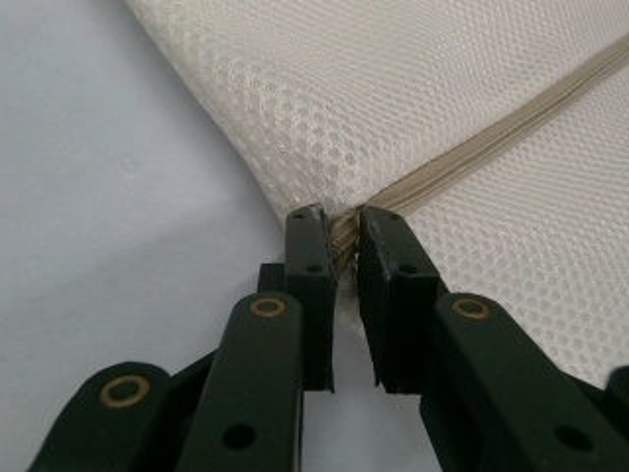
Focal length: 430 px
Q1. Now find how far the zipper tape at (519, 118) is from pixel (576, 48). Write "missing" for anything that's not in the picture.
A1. The distance is about 6.9 cm.

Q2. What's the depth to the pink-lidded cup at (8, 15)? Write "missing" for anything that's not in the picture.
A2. missing

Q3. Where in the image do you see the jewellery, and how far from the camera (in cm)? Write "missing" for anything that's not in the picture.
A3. missing

